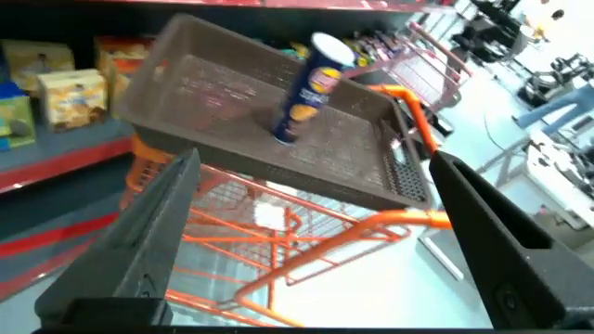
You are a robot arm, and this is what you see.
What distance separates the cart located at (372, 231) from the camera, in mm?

556

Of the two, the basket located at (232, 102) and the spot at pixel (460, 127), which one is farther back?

spot at pixel (460, 127)

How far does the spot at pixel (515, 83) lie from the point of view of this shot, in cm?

438.4

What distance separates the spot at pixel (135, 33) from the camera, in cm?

83.0

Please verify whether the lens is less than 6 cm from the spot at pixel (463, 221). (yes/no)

no

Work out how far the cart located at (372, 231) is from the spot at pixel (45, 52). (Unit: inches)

31.1

